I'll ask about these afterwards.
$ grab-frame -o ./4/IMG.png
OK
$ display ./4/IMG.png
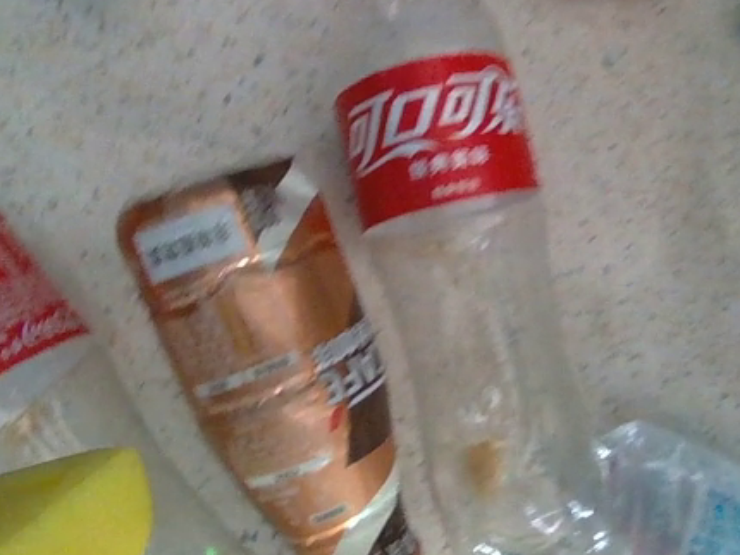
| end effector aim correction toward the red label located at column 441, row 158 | Left 0.003 metres, up 0.004 metres |
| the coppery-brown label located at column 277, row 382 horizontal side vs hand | Left |
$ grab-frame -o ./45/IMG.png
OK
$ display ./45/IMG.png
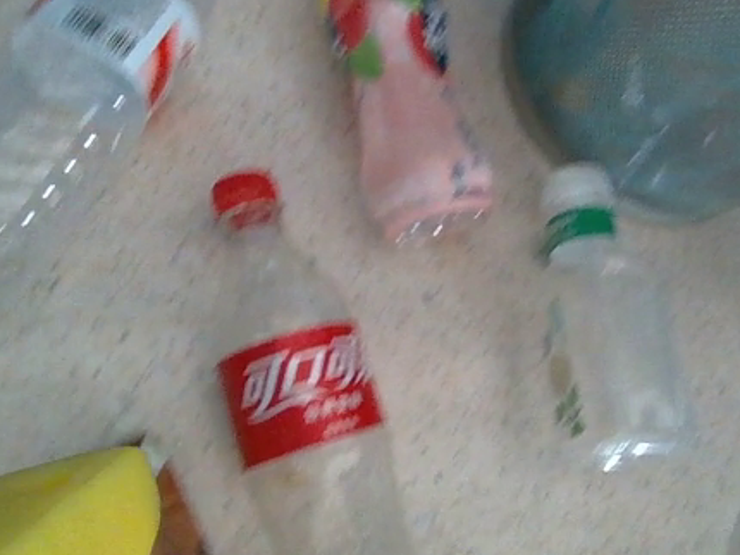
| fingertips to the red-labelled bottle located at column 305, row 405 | 0.174 metres |
